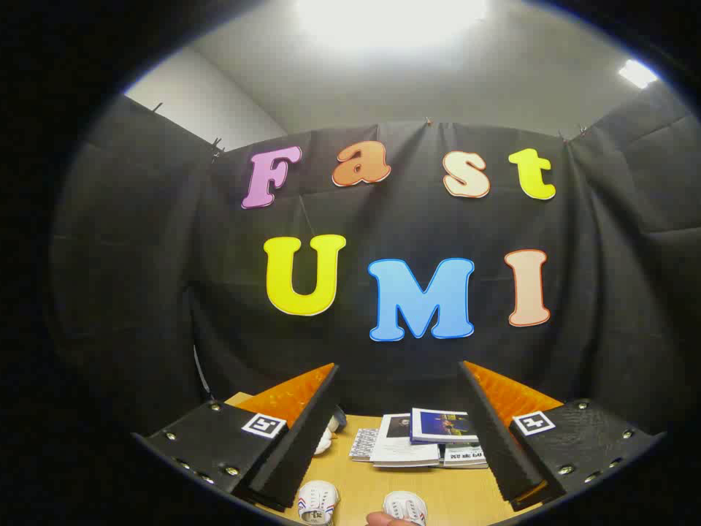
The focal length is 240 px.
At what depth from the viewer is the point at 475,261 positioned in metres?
0.729

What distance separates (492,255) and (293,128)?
2.584 meters

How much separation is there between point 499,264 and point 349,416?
2.749 feet

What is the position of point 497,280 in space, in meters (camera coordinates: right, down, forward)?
(0.494, 0.064, 0.699)

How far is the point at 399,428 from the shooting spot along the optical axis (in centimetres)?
50.8

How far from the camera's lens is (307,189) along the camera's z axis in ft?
3.087

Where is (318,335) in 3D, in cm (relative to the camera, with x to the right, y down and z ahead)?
(-12.2, 29.4, 82.1)

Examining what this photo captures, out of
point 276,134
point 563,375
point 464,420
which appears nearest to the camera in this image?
point 464,420

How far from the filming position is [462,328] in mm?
698

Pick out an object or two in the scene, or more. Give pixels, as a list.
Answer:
- bright lamp [393,18]
- tabletop [356,481]
- smaller light [637,74]

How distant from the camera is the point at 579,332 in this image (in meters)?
0.565

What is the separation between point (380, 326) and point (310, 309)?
258mm

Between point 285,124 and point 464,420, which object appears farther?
point 285,124

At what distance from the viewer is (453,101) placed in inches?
62.28

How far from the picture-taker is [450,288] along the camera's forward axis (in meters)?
0.728

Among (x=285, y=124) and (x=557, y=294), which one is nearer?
(x=557, y=294)

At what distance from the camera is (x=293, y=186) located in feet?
3.156

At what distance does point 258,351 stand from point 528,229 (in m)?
1.196
